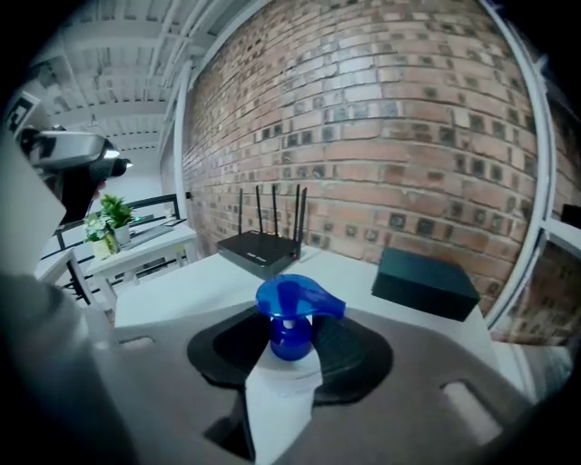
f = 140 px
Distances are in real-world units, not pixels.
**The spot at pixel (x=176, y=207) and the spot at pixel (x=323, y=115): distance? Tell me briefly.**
roughly 154.9 cm

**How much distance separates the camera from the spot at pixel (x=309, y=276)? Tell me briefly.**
About 34.5 cm.

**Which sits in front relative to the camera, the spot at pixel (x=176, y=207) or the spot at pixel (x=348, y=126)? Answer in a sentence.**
It's the spot at pixel (x=348, y=126).

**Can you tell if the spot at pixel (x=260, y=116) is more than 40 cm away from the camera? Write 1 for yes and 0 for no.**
1

